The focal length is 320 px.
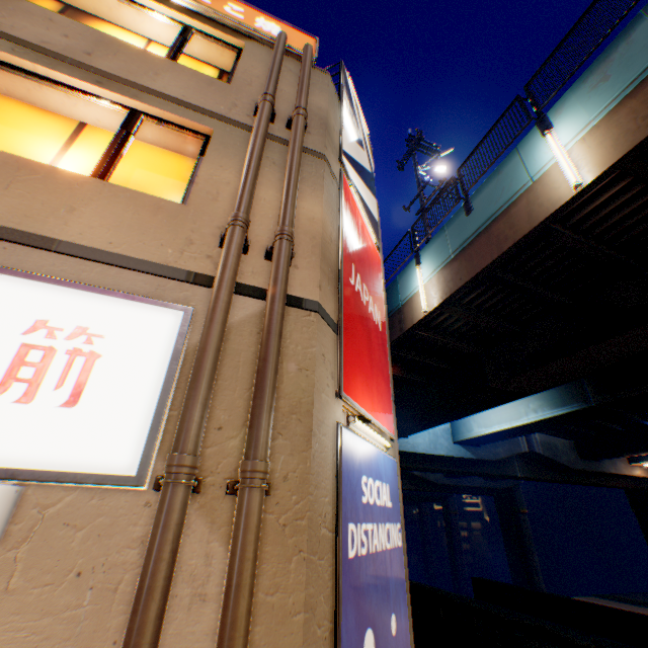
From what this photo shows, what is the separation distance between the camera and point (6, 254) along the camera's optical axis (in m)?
2.92

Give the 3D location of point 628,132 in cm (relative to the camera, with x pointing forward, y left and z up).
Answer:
(583, -547, 345)

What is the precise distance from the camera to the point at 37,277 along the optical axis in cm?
270

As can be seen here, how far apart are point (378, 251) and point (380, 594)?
6878mm

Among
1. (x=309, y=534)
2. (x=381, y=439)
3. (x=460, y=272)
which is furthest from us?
(x=460, y=272)

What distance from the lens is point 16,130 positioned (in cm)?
423

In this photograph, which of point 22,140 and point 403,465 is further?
point 403,465

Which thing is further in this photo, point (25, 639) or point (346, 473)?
point (346, 473)

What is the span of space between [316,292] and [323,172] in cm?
238

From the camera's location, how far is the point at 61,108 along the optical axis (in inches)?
179

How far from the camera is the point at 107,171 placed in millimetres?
3871

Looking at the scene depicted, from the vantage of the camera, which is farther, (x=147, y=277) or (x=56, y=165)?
(x=56, y=165)

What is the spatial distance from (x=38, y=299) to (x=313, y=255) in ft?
9.22

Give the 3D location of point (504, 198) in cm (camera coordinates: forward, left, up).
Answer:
(827, -462, 319)

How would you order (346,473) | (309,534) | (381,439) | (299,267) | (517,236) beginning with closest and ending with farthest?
(309,534) → (346,473) → (299,267) → (381,439) → (517,236)

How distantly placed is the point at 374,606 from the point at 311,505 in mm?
1804

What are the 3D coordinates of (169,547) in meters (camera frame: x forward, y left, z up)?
(2.09, 1.00, -1.44)

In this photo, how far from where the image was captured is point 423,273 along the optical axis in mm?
11086

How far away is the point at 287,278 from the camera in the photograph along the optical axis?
3496 millimetres

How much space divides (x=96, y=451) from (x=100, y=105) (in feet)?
15.6

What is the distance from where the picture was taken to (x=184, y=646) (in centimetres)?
216

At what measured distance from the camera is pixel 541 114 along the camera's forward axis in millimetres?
7805

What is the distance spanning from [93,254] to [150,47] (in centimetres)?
547
